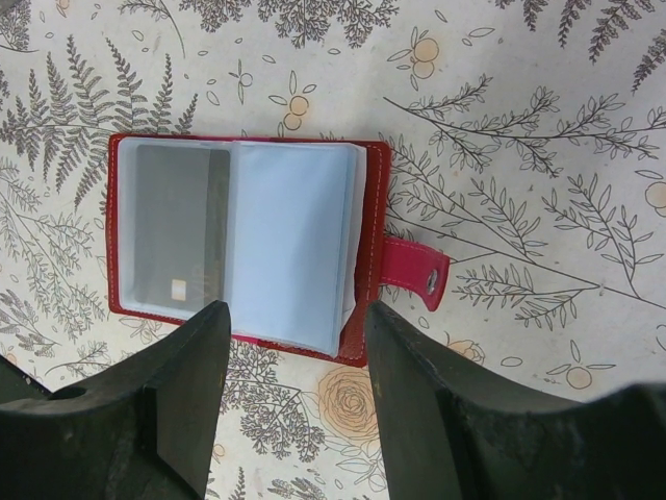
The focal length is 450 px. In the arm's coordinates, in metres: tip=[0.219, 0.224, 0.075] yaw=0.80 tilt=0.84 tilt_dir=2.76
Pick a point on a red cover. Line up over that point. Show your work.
Red cover: pixel (369, 257)
Going straight down, the gripper lands at: (348, 282)
Error right in the picture ≈ 0.008 m
Error up in the picture ≈ 0.010 m
Picture right, in the arm's axes = (cos(yaw), sin(yaw)) = (cos(0.80), sin(0.80)) = (0.697, 0.717)
Picture up, in the arm's axes = (-sin(yaw), cos(yaw)) = (-0.717, 0.697)
Move = error right * picture right + error up * picture up = 0.008 * (0.697, 0.717) + 0.010 * (-0.717, 0.697) = (-0.002, 0.013) m
Target = tip + move = (0.219, 0.224) + (-0.002, 0.013) = (0.217, 0.237) m
Distance to move = sqrt((-0.002)^2 + 0.013^2) = 0.013 m
Already lined up (within 0.02 m)? 0.013 < 0.02, so yes
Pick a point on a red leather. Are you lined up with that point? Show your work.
Red leather: pixel (415, 265)
Going straight down, the gripper lands at: (348, 282)
Error right in the picture ≈ 0.029 m
Error up in the picture ≈ 0.009 m
Picture right, in the arm's axes = (cos(yaw), sin(yaw)) = (cos(0.80), sin(0.80)) = (0.697, 0.717)
Picture up, in the arm's axes = (-sin(yaw), cos(yaw)) = (-0.717, 0.697)
Move = error right * picture right + error up * picture up = 0.029 * (0.697, 0.717) + 0.009 * (-0.717, 0.697) = (0.014, 0.027) m
Target = tip + move = (0.219, 0.224) + (0.014, 0.027) = (0.233, 0.251) m
Distance to move = sqrt(0.014^2 + 0.027^2) = 0.030 m
Lined up (within 0.02 m)? 0.030 >= 0.02, so no
